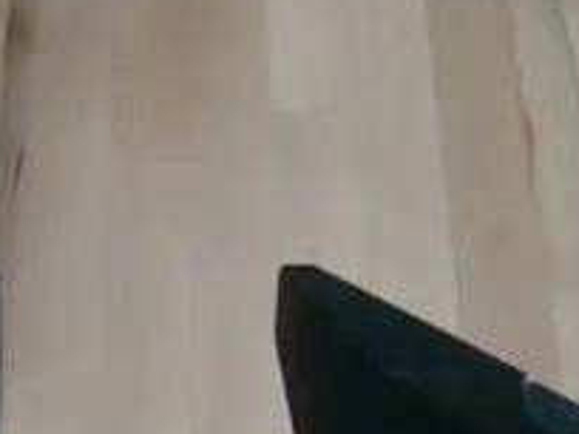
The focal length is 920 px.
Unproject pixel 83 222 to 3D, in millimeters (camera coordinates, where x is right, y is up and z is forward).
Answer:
(-115, -4, 503)

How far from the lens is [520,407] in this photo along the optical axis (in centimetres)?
7.5

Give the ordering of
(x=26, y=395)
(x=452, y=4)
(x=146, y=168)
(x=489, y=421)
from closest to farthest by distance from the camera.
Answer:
(x=489, y=421), (x=26, y=395), (x=146, y=168), (x=452, y=4)

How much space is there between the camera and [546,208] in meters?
0.550

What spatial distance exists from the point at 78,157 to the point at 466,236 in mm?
219

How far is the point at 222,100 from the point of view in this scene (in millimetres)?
541

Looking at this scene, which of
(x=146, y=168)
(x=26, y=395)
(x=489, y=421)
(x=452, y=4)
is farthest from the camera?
(x=452, y=4)

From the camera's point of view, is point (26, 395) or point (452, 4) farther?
point (452, 4)

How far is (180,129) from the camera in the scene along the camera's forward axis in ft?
1.742

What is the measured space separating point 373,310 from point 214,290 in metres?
0.413

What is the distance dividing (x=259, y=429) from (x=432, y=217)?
6.02 inches

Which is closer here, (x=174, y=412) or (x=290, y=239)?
(x=174, y=412)

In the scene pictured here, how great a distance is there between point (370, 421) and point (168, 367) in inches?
16.14

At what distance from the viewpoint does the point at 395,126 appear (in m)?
0.553

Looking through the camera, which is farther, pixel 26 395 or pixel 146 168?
pixel 146 168

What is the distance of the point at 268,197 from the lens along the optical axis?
0.526 m

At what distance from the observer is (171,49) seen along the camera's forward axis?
54.7 cm

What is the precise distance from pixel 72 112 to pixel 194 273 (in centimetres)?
12.0

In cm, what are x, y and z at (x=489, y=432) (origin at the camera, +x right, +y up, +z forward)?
(1.3, -1.5, 7.1)

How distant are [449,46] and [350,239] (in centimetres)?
13.9

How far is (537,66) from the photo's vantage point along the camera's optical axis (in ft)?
1.903

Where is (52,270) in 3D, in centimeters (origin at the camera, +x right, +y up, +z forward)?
(-13.0, -3.0, 49.1)

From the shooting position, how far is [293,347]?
103 mm
